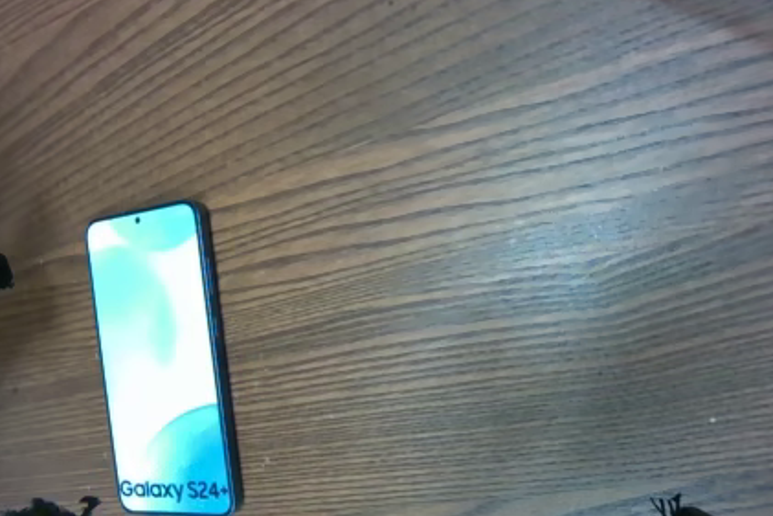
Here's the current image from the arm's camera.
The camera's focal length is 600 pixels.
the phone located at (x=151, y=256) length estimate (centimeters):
16
